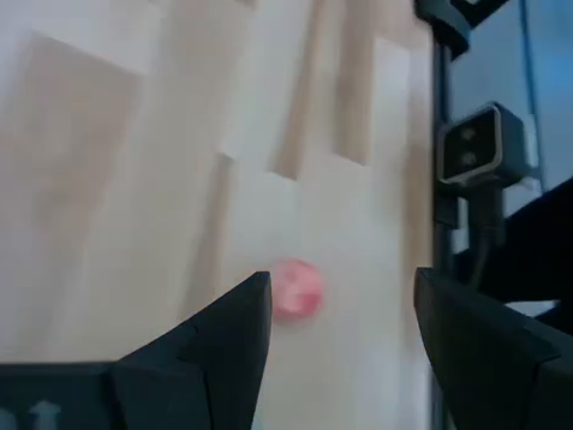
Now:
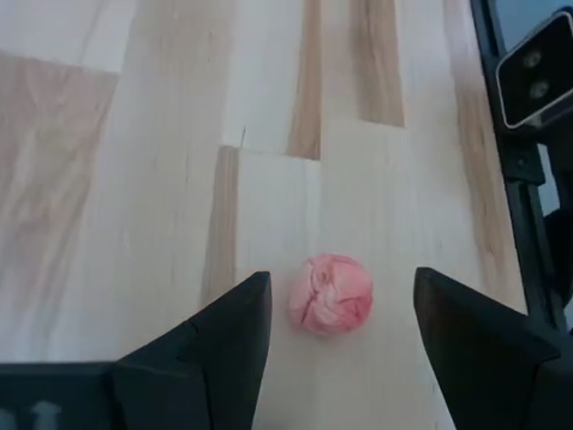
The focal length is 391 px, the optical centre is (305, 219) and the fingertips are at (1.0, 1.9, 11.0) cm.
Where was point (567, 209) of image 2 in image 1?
[473, 251]
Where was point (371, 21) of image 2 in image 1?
[354, 74]
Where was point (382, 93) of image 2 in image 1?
[352, 134]
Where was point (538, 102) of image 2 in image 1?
[467, 168]
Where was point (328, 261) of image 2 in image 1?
[294, 264]
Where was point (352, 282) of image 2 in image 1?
[310, 282]
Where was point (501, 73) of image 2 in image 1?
[446, 138]
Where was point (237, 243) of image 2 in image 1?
[224, 241]
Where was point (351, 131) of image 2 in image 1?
[325, 161]
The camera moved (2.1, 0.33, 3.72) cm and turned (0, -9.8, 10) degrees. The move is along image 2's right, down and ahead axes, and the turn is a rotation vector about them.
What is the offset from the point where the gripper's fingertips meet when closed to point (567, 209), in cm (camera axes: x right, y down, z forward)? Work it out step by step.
Same point in image 1: (473, 251)
Lens distortion: small
Without the rotation = (473, 251) rotated by (0, 9.8, -10) degrees = (563, 215)
Shift in y = 215 - 209 = 6 px, too small to triangulate
Depth by eye: about 17.6 cm
Right of the camera: about 12.0 cm
Down from the camera: about -0.4 cm
Offset = (right, down, depth) - fingertips = (12.0, -0.4, 17.6) - (1.0, 1.9, 11.0) = (11.0, -2.3, 6.6) cm
Between the fingers? no
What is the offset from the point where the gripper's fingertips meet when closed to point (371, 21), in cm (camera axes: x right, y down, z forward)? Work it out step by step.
Same point in image 1: (354, 74)
Lens distortion: small
Without the rotation = (354, 74) rotated by (0, 9.8, -10) degrees = (396, 57)
Shift in y = 57 - 21 = 36 px
Pixels from centre = 57 - 219 = -162 px
Depth = (focal length * move down - pixels from centre * move ahead) / shift = (391 * 0.33 - (-162) * 3.72) / 36 = (129.03 - (-602.64)) / 36 = 731.67 / 36 = 20.3 cm
Right of the camera = (x - centre x) * depth / focal length = (371 - 305) * 20.3 / 391 = 3.4 cm
Down from the camera = (y - centre y) * depth / focal length = (21 - 219) * 20.3 / 391 = -10.3 cm
Offset = (right, down, depth) - fingertips = (3.4, -10.3, 20.3) - (1.0, 1.9, 11.0) = (2.4, -12.2, 9.3) cm
Between the fingers? no
